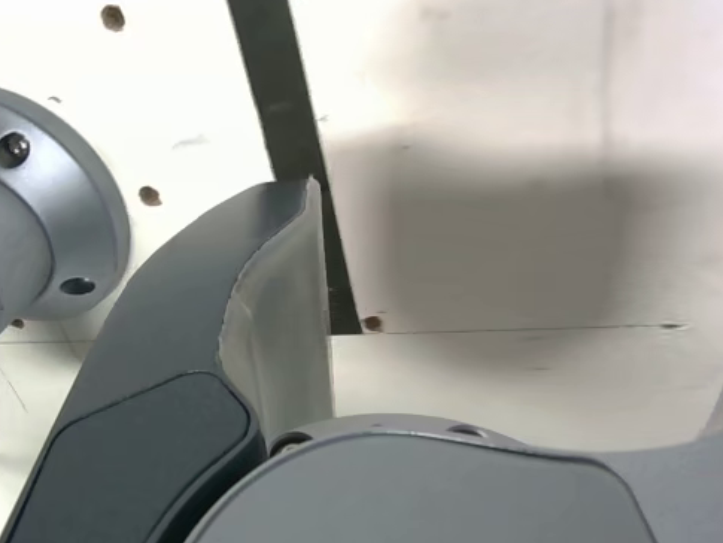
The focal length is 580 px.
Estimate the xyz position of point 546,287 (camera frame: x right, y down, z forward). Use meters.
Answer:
(0.069, 0.006, 0.224)

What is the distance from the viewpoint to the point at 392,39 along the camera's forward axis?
17.8cm

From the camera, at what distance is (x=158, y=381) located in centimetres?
7.2

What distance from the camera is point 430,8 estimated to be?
172 millimetres

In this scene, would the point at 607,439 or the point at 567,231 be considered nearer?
the point at 567,231

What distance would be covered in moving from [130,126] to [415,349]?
0.473 feet

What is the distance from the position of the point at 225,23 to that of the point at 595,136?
124 mm

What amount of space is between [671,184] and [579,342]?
71 millimetres

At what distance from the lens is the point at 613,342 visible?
0.235 m

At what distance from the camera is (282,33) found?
0.591ft

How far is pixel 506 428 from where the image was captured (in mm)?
271

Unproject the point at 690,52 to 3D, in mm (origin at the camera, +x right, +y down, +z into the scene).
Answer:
(95, -63, 172)

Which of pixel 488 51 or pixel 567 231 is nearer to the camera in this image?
pixel 488 51

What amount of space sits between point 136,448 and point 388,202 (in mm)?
156

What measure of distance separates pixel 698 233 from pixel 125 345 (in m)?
0.195

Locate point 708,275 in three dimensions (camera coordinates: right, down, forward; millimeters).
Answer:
(121, 1, 213)

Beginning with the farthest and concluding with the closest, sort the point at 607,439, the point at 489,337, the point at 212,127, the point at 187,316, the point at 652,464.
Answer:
1. the point at 607,439
2. the point at 489,337
3. the point at 212,127
4. the point at 187,316
5. the point at 652,464

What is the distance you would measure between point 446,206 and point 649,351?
100mm

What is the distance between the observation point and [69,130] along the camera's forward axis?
0.205 meters

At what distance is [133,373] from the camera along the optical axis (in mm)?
73

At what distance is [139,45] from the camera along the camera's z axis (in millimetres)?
186

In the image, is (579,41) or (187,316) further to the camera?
(579,41)

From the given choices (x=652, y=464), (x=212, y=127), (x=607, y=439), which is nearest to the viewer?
(x=652, y=464)
